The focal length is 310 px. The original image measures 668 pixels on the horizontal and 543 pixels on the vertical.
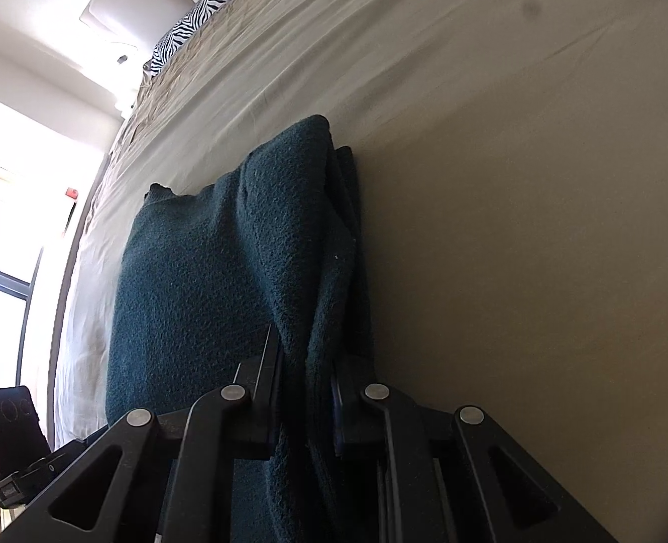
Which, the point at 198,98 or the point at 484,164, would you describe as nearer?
the point at 484,164

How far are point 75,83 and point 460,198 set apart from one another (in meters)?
2.26

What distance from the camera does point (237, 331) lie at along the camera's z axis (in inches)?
5.66

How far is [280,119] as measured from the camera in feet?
0.83

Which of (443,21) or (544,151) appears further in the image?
(443,21)

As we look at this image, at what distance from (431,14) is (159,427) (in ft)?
0.99

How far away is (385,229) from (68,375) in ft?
2.41

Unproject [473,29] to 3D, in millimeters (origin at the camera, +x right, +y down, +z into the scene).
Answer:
(106, -167, 153)

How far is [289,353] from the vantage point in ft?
0.35

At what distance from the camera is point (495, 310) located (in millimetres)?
118

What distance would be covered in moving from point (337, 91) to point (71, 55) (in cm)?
204.7

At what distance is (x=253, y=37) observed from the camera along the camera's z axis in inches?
16.16

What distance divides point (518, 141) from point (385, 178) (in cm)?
7.9

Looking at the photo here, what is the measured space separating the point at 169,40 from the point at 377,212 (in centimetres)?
140.9

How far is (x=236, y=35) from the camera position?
0.50m

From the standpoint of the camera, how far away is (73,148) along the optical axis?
1287mm

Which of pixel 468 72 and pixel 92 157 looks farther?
pixel 92 157

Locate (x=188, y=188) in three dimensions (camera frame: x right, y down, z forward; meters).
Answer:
(-0.168, -0.095, 0.321)

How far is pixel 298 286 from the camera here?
0.384 feet

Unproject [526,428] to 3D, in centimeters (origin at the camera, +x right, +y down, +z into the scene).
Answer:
(7.8, 6.3, 9.4)

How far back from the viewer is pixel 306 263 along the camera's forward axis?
12.1 cm

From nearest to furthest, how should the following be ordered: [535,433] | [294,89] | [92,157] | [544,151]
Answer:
[535,433] < [544,151] < [294,89] < [92,157]

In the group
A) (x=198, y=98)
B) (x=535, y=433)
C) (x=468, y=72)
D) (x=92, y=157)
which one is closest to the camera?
(x=535, y=433)
